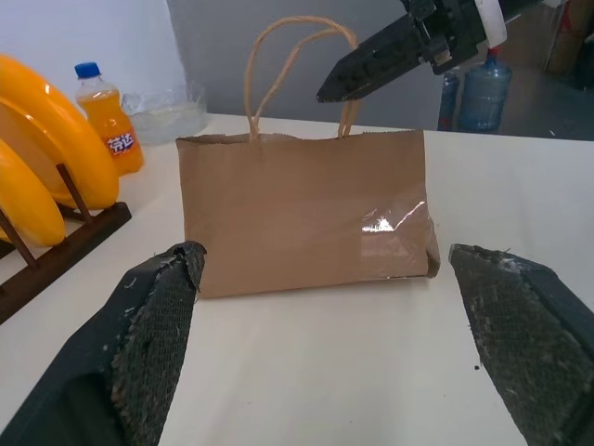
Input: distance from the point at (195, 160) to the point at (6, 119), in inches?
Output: 8.9 inches.
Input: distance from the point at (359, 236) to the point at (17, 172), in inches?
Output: 11.2 inches.
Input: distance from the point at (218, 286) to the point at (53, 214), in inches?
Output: 6.7 inches.
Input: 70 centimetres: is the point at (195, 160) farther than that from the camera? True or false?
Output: False.
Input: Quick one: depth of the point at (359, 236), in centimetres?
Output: 29.8 centimetres.
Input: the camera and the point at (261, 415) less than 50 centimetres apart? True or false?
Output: True.
